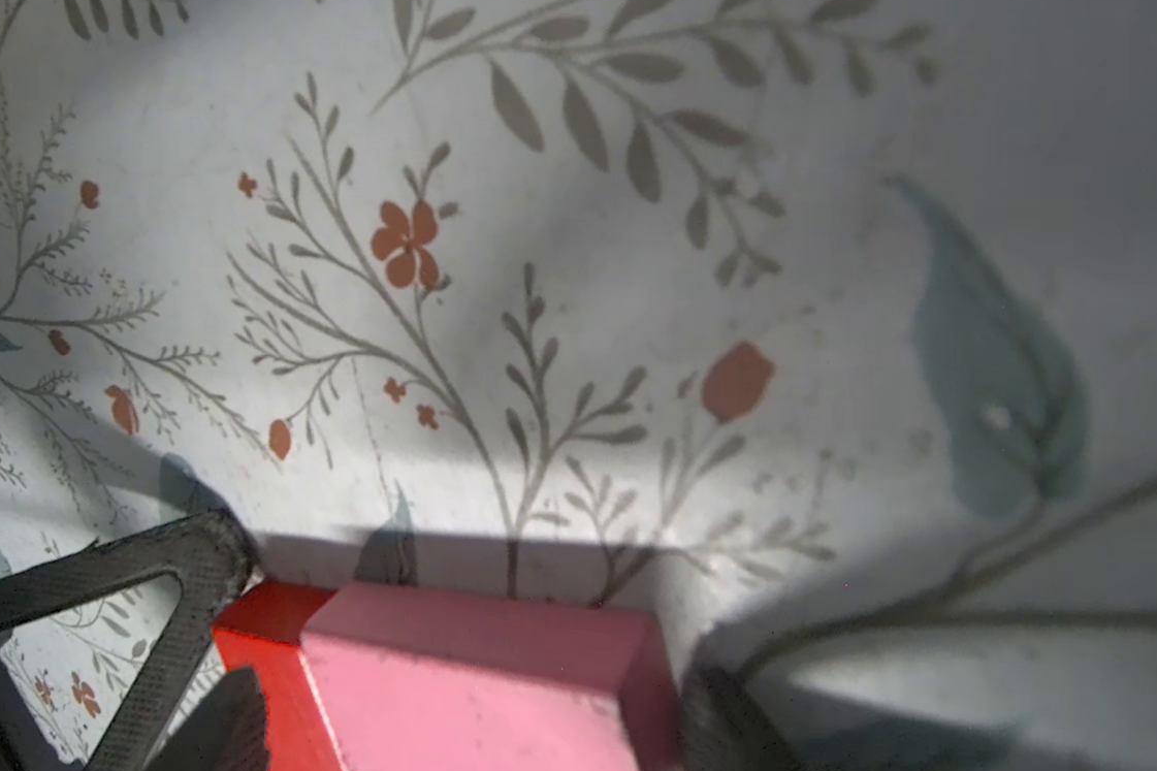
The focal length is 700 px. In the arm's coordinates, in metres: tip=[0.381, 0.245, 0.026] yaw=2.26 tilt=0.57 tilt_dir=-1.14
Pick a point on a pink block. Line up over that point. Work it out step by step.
Pink block: pixel (502, 707)
Where the gripper would land: (493, 698)
Gap right in the picture ~ 0.001 m
Gap up in the picture ~ -0.001 m
Picture right, in the arm's axes = (cos(yaw), sin(yaw)) = (cos(2.26), sin(2.26)) = (-0.636, 0.772)
Picture up, in the arm's axes = (-sin(yaw), cos(yaw)) = (-0.772, -0.636)
Move = gap right * picture right + gap up * picture up = 0.001 * (-0.636, 0.772) + (-0.001) * (-0.772, -0.636) = (0.000, 0.001) m
Goal = tip + move = (0.381, 0.245) + (0.000, 0.001) = (0.381, 0.246) m
Length of the move = sqrt(0.000**2 + 0.001**2) = 0.001 m
Lined up before the move (within 0.02 m)? 0.001 < 0.02, so yes
